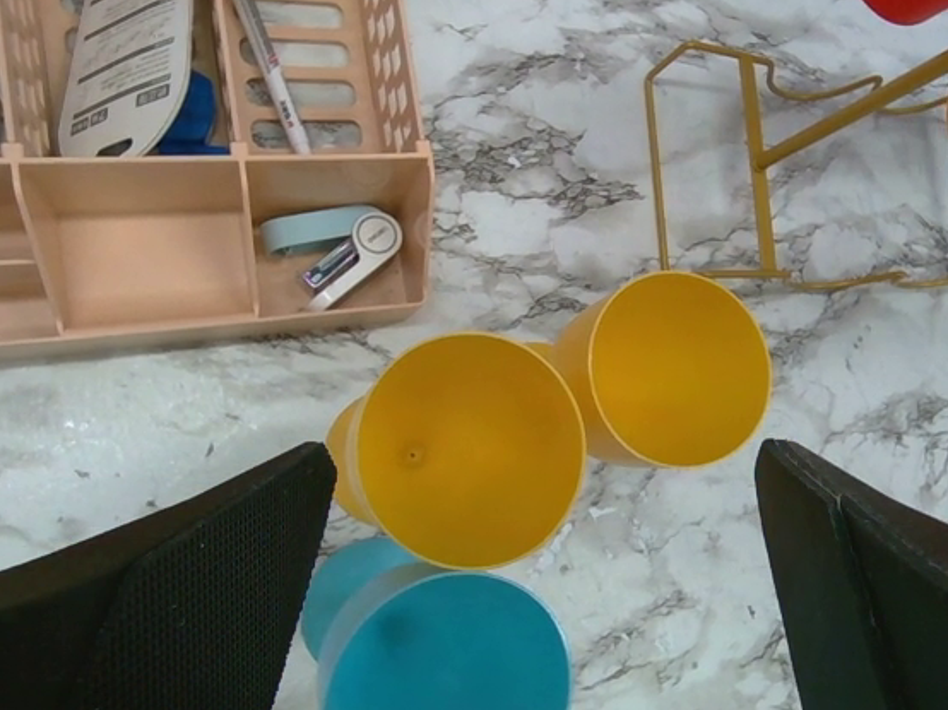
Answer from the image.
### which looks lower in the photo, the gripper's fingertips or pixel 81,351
In the photo, the gripper's fingertips appear lower than pixel 81,351.

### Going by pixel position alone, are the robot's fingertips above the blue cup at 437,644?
Yes.

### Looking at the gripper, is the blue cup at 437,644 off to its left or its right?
Should be left.

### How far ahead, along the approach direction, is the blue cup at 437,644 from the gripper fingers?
0.006 meters or so.

